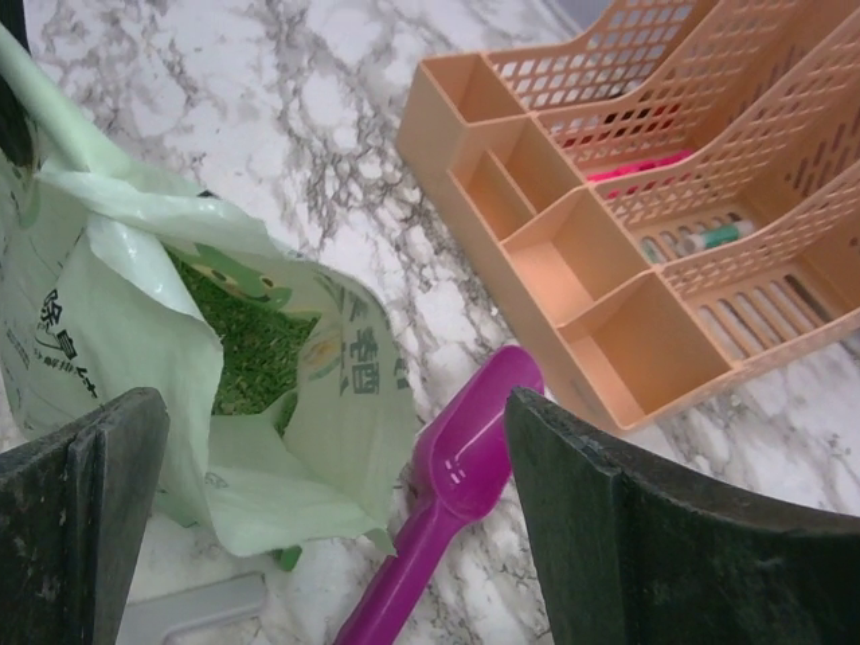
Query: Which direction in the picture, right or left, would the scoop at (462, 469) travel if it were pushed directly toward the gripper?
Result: left
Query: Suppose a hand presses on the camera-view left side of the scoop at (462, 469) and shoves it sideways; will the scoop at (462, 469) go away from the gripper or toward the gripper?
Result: away from the gripper
